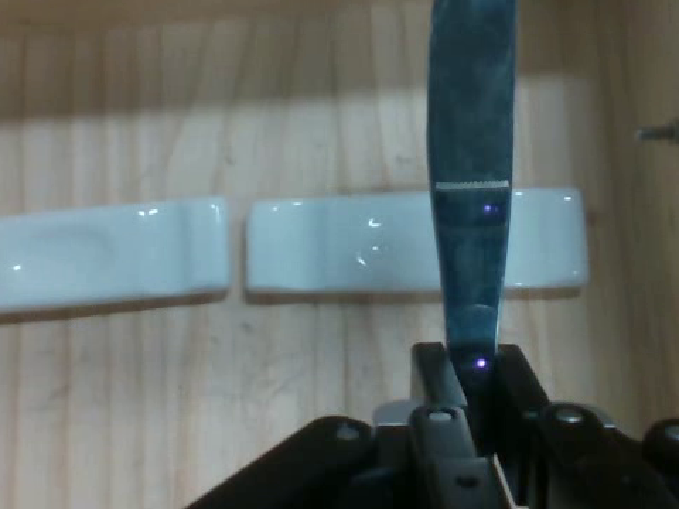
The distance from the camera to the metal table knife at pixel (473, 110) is 0.173 m.
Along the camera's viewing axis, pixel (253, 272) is 0.293 m out.
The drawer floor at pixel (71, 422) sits 0.297 m from the camera.
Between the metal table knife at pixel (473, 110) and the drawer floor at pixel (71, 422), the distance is 0.193 m.
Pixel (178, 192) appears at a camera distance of 0.308 m.
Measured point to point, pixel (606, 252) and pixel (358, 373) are 0.093 m apart.
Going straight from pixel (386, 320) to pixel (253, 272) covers 0.049 m.
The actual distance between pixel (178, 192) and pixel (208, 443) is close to 0.089 m.
